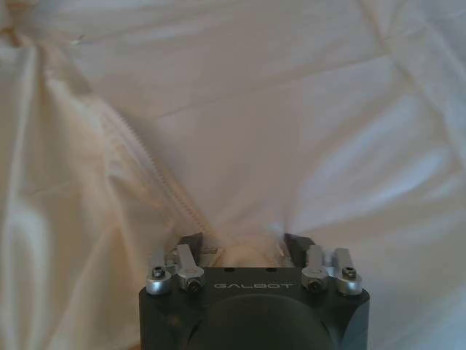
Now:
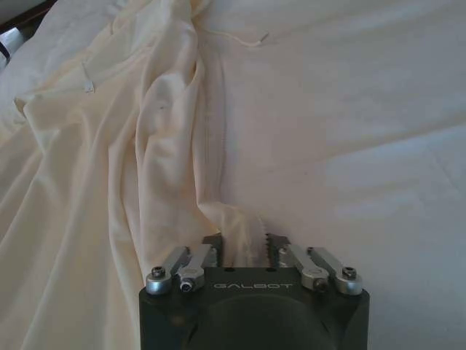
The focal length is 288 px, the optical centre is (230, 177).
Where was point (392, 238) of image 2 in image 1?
[144, 184]
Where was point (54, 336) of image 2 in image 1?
out of view
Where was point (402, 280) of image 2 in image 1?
[144, 212]
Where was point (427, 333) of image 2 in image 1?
[151, 244]
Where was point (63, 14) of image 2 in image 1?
out of view
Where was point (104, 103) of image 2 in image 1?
out of view
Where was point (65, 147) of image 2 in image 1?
out of view
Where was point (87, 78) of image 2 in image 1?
out of view
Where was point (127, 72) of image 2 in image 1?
out of view
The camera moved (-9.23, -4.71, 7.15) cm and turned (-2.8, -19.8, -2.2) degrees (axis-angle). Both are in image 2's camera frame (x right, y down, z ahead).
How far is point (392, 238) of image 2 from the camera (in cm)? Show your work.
Match in image 1: (144, 184)
Lens distortion: small
Corrected for the turn = (144, 184) rotated by (2.8, 19.8, 2.2) degrees = (246, 168)
Disparity in x = 246 − 392 = -146 px
Pixels from centre = 246 − 230 = 16 px
Depth = (focal length × move right − pixels from centre × move ahead) ÷ disparity = (288 × (-9.23) − 16 × 7.15) ÷ (-146) = (-2658.24 − 114.4) ÷ (-146) = -2772.64 ÷ (-146) = 19.0 cm
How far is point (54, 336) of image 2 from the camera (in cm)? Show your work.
Match in image 1: out of view, so can't triangulate
Depth by eye ≈ 21.6 cm
